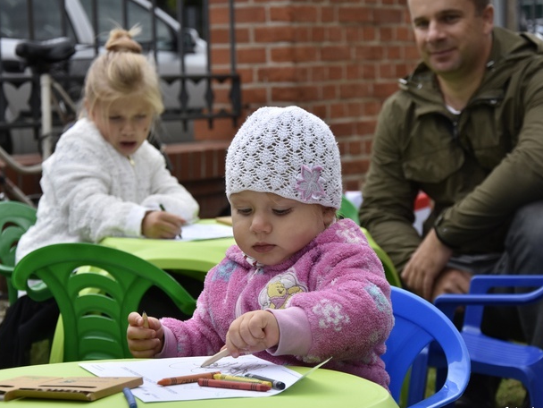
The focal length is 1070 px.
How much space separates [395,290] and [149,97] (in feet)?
5.02

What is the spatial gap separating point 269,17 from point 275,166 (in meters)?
4.18

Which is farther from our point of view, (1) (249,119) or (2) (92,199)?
(2) (92,199)

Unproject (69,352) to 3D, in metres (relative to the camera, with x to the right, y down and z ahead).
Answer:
(-0.51, 0.38, 2.73)

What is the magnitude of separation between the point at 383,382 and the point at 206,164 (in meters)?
3.94

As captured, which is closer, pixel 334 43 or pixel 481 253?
pixel 481 253

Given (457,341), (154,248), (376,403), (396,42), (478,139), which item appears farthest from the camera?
(396,42)

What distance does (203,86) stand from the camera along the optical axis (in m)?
7.41

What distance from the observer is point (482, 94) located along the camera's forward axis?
3817mm

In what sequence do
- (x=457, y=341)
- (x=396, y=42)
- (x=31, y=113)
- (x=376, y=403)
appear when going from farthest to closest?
(x=396, y=42)
(x=31, y=113)
(x=457, y=341)
(x=376, y=403)

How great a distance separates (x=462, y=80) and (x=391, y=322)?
6.72 feet

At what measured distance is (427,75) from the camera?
13.3 ft

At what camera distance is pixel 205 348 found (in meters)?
2.27

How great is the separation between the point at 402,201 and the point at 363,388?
2.34 metres

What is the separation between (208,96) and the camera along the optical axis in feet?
20.3

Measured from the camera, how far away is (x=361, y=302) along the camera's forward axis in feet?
6.51

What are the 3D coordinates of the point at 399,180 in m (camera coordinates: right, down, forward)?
(0.49, -0.09, 4.05)

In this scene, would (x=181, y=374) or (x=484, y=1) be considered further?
(x=484, y=1)

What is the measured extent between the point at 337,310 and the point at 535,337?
168 cm

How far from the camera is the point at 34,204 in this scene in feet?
17.5

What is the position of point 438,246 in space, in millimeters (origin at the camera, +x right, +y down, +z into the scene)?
(585, 149, 3736)

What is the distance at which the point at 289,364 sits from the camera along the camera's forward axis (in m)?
2.05

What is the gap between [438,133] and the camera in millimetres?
3912
